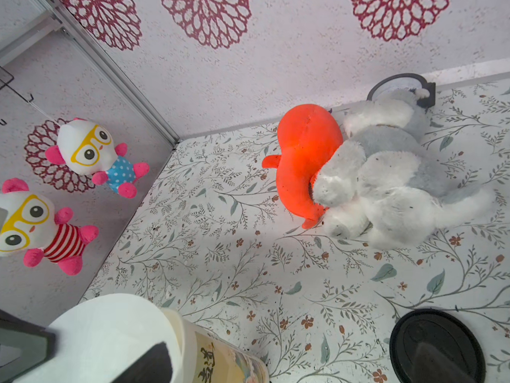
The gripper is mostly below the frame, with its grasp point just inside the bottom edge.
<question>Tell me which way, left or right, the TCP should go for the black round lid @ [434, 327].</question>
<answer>right</answer>
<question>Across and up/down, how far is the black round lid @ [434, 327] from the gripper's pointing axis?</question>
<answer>right 15.9 cm, down 14.4 cm</answer>
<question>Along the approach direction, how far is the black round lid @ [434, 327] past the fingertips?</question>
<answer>14.2 cm</answer>
